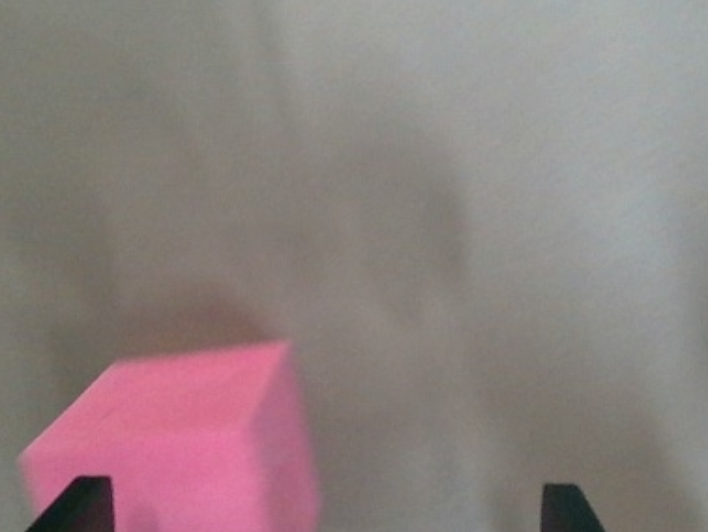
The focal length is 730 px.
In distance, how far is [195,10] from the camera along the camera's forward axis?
0.213 metres

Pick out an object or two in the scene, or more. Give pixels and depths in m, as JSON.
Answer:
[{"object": "red block", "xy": [186, 487], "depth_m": 0.174}]

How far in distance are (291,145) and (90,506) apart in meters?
0.118

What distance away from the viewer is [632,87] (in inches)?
8.24

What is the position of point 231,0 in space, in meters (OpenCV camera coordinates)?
(-0.036, -0.078, 0.212)

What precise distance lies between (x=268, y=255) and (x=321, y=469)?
2.88 inches

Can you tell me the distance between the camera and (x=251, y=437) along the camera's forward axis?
0.571 ft

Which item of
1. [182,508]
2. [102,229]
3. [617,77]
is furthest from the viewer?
[102,229]

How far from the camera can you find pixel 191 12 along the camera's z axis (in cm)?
21.3

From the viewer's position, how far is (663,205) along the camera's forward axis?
21.6cm

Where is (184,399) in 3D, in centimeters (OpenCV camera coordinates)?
(-4.5, 3.6, 19.6)

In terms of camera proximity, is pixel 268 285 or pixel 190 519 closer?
pixel 190 519

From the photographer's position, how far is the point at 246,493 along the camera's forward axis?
0.174 meters

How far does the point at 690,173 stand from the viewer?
21.4 centimetres

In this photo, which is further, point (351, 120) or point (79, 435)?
point (351, 120)

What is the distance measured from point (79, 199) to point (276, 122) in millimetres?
67

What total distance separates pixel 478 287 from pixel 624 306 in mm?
46

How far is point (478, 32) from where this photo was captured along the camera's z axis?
0.209 m
